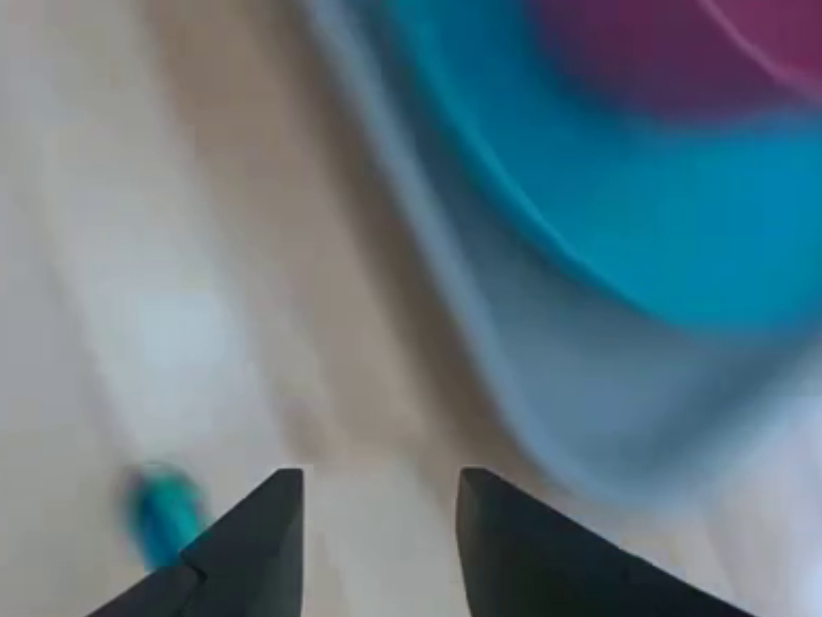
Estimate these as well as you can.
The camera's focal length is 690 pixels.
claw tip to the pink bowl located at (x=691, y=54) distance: 0.169 metres
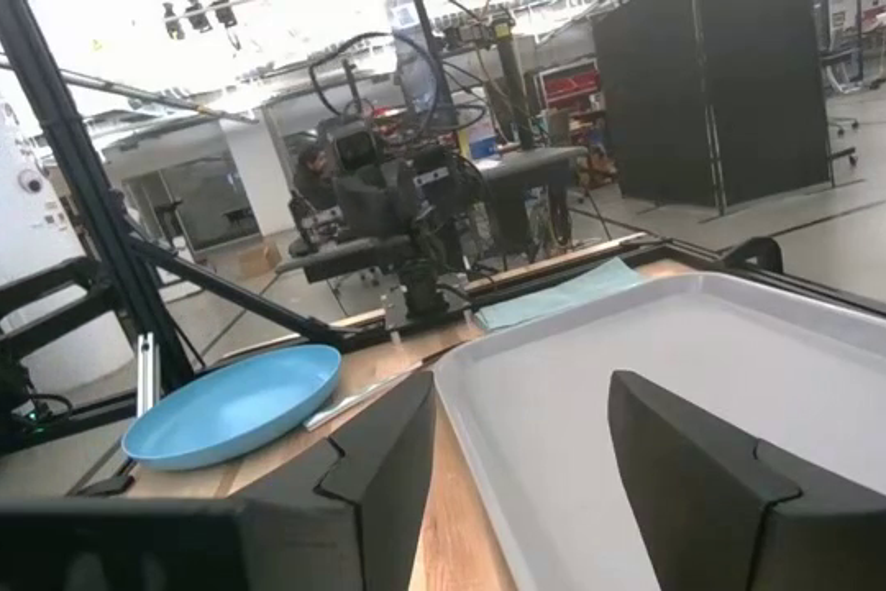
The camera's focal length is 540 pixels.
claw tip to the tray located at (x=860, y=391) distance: 0.405 metres
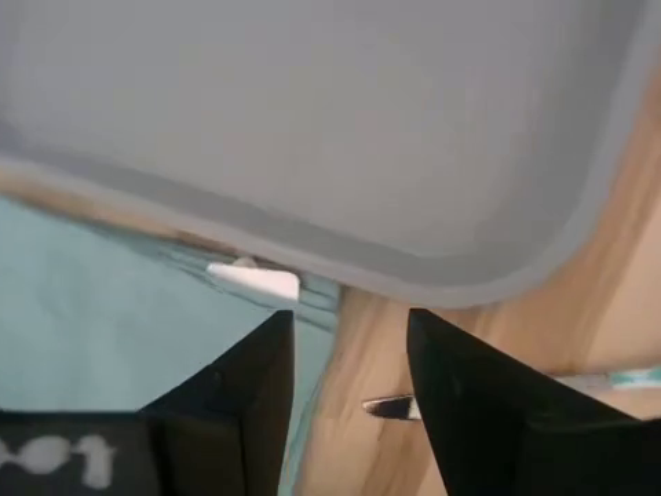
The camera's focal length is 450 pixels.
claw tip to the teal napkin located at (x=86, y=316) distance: 0.189 metres
